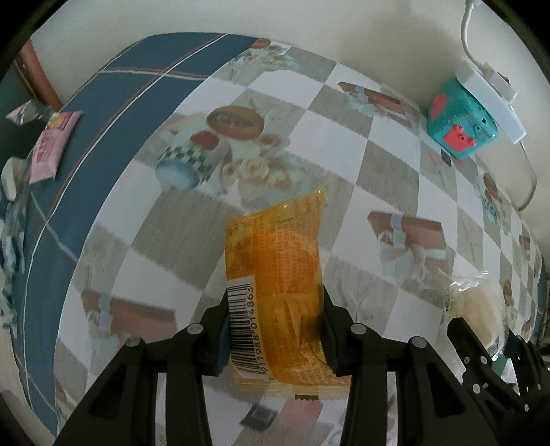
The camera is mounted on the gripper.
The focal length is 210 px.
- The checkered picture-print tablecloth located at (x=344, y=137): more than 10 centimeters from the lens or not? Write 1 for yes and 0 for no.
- 1
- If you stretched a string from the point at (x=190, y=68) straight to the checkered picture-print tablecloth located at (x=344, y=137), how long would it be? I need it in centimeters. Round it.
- 21 centimeters
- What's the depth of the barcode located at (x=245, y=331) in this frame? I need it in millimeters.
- 85 millimeters
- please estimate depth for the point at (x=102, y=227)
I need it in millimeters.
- 131 millimeters
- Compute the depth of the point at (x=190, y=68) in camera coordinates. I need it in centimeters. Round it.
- 19 centimeters
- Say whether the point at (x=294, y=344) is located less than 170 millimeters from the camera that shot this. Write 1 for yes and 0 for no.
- 1
